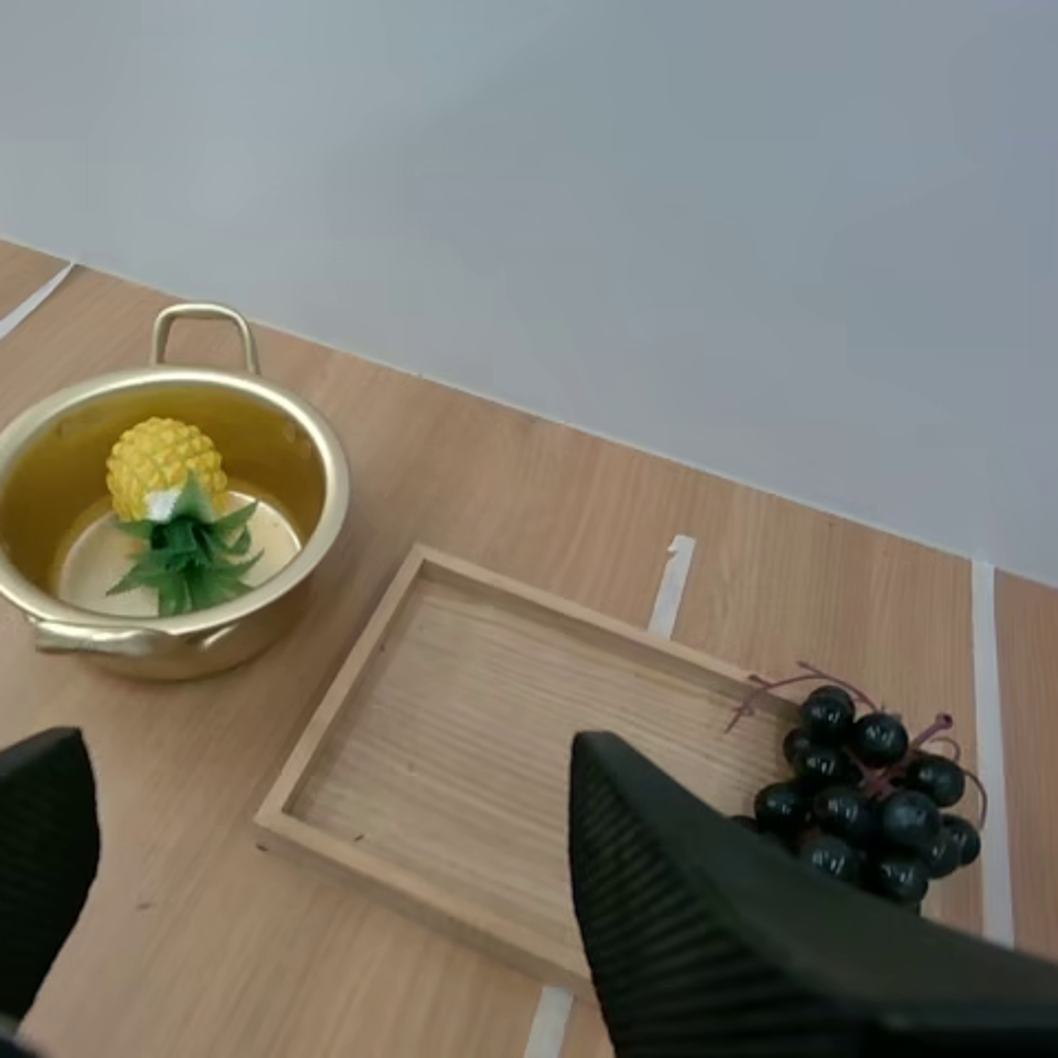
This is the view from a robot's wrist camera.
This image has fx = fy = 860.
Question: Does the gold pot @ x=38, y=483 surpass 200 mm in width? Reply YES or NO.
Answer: NO.

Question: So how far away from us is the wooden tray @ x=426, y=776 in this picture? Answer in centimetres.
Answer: Close to 37 cm.

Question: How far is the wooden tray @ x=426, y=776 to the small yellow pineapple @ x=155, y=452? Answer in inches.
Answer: About 8 in.

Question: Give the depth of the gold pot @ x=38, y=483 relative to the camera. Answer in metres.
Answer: Around 0.41 m.

